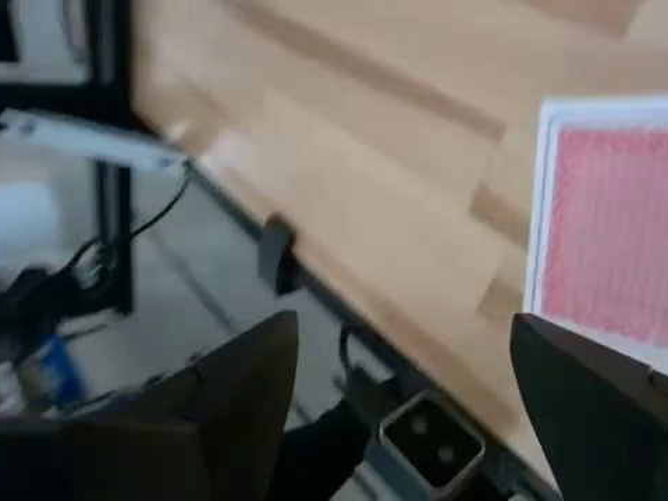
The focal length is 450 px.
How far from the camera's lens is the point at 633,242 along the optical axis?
161 mm

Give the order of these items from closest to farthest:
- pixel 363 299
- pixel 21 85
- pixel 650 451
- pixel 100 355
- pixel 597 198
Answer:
pixel 650 451 < pixel 597 198 < pixel 363 299 < pixel 21 85 < pixel 100 355

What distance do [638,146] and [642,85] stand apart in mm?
21

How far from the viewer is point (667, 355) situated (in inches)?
6.37

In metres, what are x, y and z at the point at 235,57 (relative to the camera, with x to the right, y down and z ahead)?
(-0.068, -0.134, 0.320)

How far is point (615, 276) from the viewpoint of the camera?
16.9cm

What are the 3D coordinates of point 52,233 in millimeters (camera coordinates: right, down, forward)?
(-2214, -135, 3697)

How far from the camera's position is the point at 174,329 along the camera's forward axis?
286.3 centimetres

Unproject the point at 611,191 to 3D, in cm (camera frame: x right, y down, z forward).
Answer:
(10.5, -2.2, 16.3)

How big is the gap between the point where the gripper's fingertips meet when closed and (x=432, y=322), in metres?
0.142

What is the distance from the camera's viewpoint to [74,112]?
0.436 metres

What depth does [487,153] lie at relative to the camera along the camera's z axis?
7.77 inches

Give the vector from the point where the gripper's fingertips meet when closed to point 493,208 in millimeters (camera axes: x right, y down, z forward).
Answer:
(55, -39, 93)

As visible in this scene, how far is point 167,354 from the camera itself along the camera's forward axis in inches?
119.83

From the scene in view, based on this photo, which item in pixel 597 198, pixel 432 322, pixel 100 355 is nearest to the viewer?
pixel 597 198

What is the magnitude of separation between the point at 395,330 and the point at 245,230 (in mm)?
156

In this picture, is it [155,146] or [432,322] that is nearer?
[432,322]

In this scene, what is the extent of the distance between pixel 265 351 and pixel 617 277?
150 millimetres

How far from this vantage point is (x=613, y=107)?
6.07 inches

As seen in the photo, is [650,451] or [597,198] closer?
[650,451]

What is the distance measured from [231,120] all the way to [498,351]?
24.8cm

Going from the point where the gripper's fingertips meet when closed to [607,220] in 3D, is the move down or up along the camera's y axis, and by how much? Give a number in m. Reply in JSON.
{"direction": "up", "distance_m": 0.031}

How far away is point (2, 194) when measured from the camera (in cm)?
358.2

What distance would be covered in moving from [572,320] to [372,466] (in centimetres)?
12.6

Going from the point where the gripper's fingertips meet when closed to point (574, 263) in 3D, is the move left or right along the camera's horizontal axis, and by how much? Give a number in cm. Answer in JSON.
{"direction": "right", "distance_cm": 8.1}

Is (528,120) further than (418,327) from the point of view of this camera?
No

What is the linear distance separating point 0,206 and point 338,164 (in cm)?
413.4
